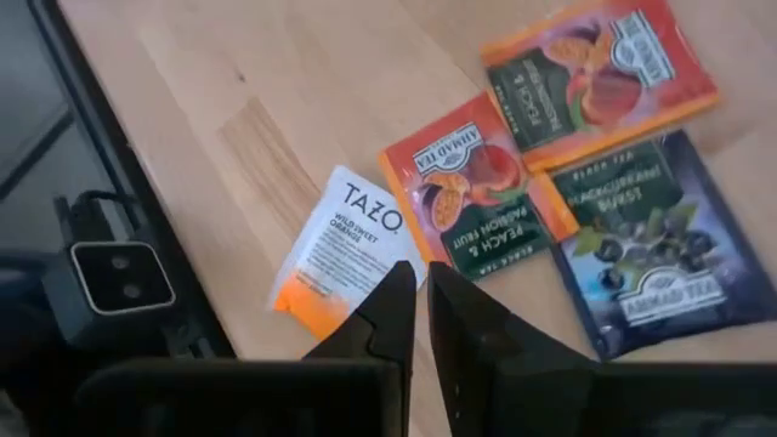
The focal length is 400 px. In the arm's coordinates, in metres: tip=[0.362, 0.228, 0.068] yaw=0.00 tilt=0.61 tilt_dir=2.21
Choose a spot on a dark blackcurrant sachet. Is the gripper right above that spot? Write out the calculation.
Dark blackcurrant sachet: pixel (668, 281)
Where the gripper would land: (472, 276)
Gap right in the image ~ 0.074 m
Gap up in the image ~ -0.001 m
Image right, in the arm's axes = (cos(yaw), sin(yaw)) = (cos(0.00), sin(0.00)) = (1.000, 0.000)
Image up, in the arm's axes = (-sin(yaw), cos(yaw)) = (0.000, 1.000)
Move = gap right * image right + gap up * image up = 0.074 * (1.000, 0.000) + (-0.001) * (0.000, 1.000) = (0.074, -0.001) m
Target = tip + move = (0.362, 0.228) + (0.074, -0.001) = (0.436, 0.227) m
Distance to move = sqrt(0.074**2 + (-0.001)**2) = 0.074 m
Lined up (within 0.02 m)? 0.074 >= 0.02, so no
